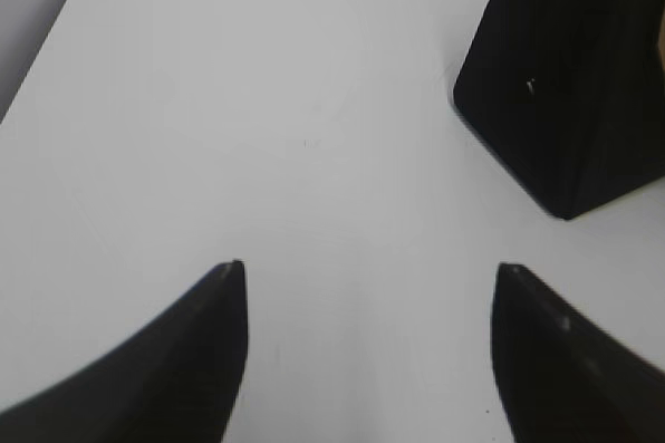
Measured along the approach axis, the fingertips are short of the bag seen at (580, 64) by 0.270 m.
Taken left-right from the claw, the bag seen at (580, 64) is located 0.147 m right.
